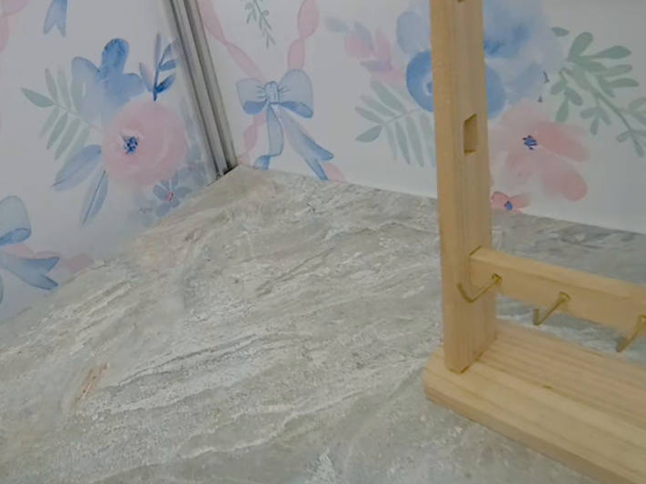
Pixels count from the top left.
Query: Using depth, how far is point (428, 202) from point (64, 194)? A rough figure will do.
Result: ~18in.
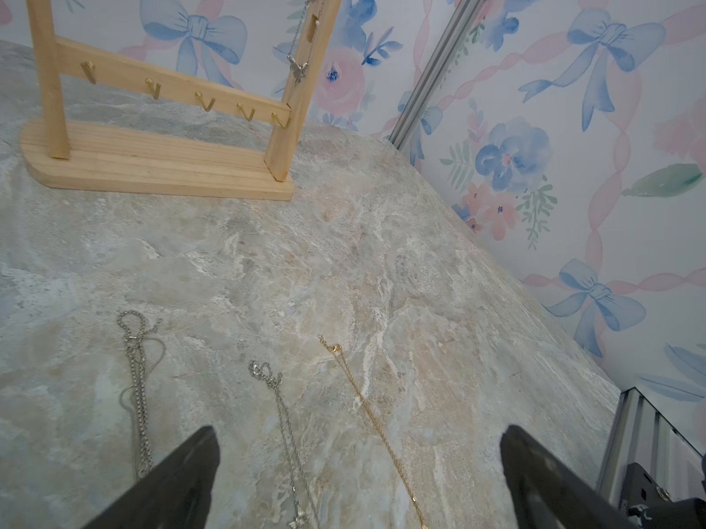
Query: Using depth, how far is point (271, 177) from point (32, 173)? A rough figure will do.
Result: ~8in.
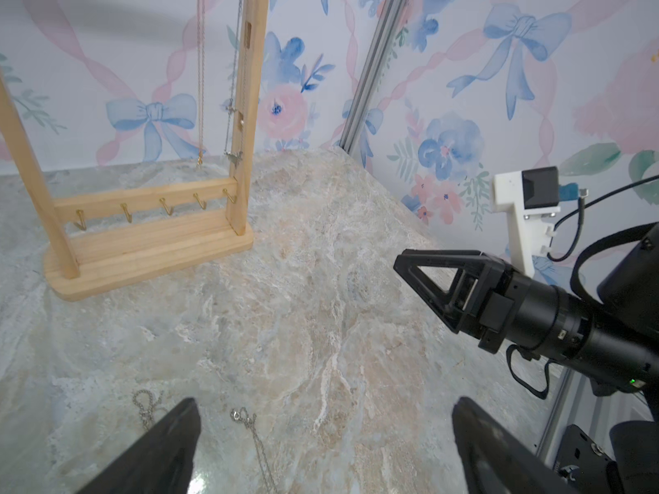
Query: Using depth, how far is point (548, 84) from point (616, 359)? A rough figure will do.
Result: ~19in.
